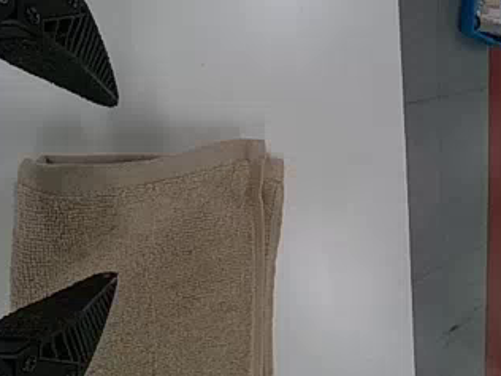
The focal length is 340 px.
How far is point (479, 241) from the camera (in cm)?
185.4
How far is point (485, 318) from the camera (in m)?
2.011
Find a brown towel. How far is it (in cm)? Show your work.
Pixel: (167, 219)
Endpoints: (13, 260), (275, 260)
Size in pixels = 275 − 13 = 262 px
Real size ≈ 16.5 cm
Depth = focal length × real size ÷ size in pixels = 340 × 16.5 ÷ 262 = 21.4 cm
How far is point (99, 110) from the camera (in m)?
0.198
